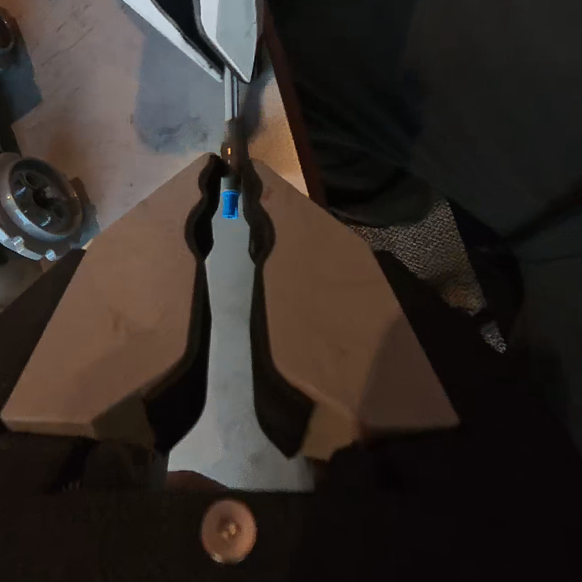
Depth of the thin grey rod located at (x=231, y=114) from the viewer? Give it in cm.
About 14.2 centimetres
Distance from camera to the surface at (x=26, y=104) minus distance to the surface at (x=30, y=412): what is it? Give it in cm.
About 10.3 centimetres
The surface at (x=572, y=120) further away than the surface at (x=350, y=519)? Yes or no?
Yes
